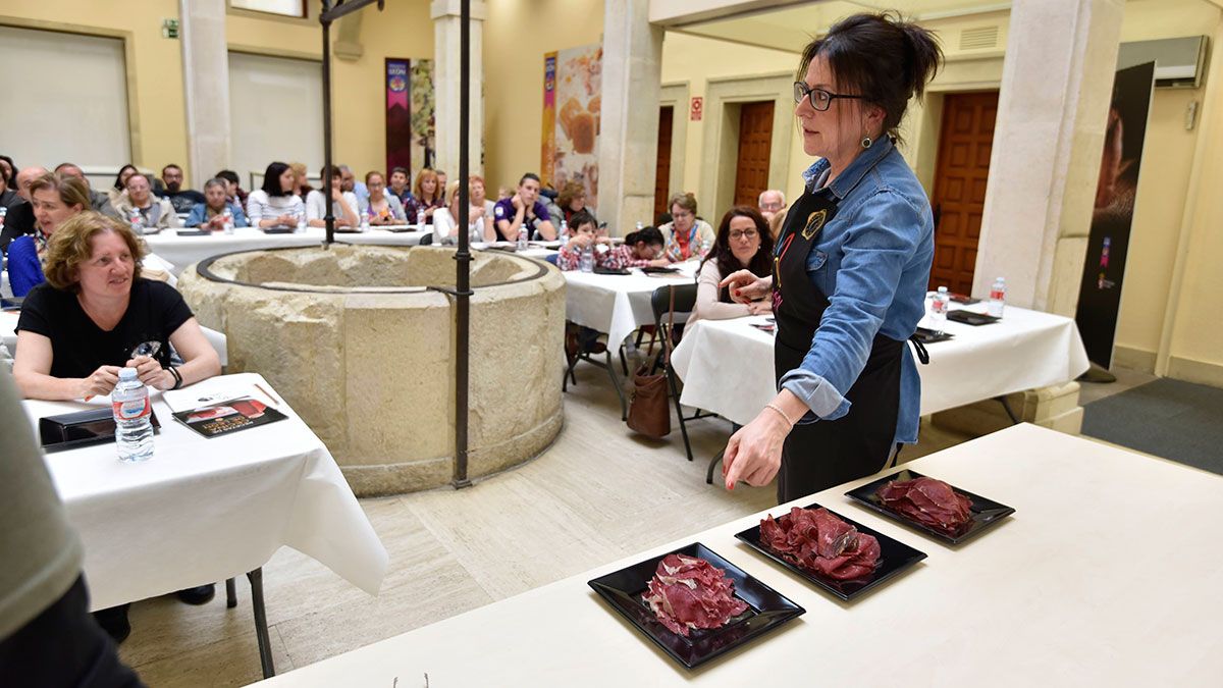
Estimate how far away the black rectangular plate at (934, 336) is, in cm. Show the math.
Edge pixels: (914, 332), (951, 340)
Physical span ~ 17.4 cm
Span in the image = sqrt((951 - 914)**2 + (340 - 332)**2) = 38 px
Focal length ~ 790 px
Distance = focal length * physical span / span in the image = 790 * 17.4 / 38 = 361.7 cm
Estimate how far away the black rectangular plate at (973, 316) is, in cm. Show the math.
Edge pixels: (946, 313), (997, 322)
Physical span ~ 26.9 cm
Span in the image = sqrt((997 - 946)**2 + (322 - 313)**2) = 52 px
Distance = focal length * physical span / span in the image = 790 * 26.9 / 52 = 408.7 cm
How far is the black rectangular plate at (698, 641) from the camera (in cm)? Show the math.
Edge pixels: (588, 582), (804, 611)
Physical span ~ 33.5 cm
Span in the image = sqrt((804 - 588)**2 + (611 - 582)**2) = 218 px
Distance = focal length * physical span / span in the image = 790 * 33.5 / 218 = 121.4 cm
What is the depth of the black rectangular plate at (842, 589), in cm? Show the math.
Edge pixels: (735, 536), (926, 557)
Physical span ~ 33.9 cm
Span in the image = sqrt((926 - 735)**2 + (557 - 536)**2) = 192 px
Distance = focal length * physical span / span in the image = 790 * 33.9 / 192 = 139.5 cm
